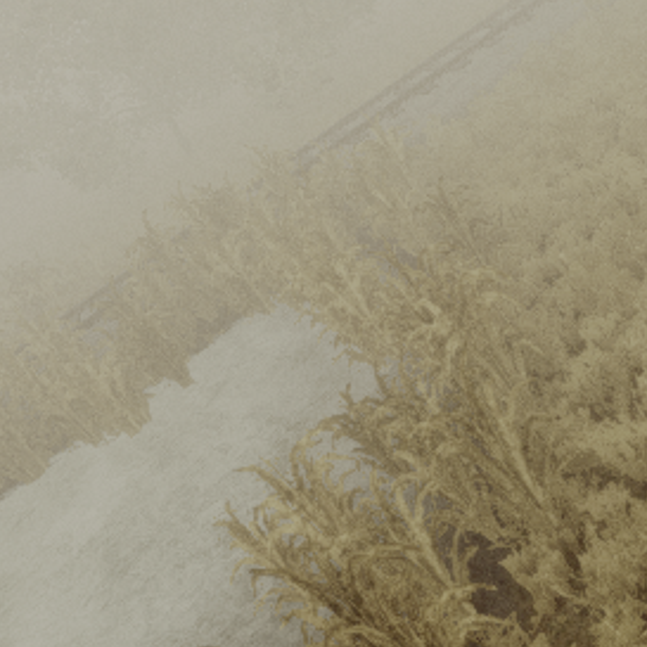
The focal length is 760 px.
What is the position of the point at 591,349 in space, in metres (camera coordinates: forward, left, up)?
(7.04, -2.58, -0.25)

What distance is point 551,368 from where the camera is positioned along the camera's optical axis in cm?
787

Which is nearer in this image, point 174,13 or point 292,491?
point 292,491

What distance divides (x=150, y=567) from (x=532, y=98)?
975cm

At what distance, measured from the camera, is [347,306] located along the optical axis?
9626mm

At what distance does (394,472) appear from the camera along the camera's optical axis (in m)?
8.00

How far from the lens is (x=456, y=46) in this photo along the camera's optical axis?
18.7 m

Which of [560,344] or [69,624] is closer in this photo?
[560,344]

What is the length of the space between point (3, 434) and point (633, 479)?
1078 centimetres

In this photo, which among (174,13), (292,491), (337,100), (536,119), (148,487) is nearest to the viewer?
(292,491)

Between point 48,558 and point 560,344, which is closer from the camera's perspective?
point 560,344

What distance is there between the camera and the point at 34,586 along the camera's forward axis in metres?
11.6

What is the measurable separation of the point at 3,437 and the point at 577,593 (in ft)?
34.7

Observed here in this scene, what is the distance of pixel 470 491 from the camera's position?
654 cm

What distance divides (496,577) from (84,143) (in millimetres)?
23962

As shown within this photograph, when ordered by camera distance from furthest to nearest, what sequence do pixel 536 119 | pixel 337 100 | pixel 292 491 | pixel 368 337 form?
pixel 337 100 > pixel 536 119 > pixel 368 337 > pixel 292 491

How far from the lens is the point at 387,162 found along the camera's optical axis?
13.0 metres

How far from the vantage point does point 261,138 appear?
25.4 meters

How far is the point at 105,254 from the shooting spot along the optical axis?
2176 centimetres

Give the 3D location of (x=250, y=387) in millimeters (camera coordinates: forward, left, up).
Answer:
(12260, 1017, -897)

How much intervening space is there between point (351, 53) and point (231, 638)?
24.0m

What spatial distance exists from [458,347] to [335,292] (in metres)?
2.57
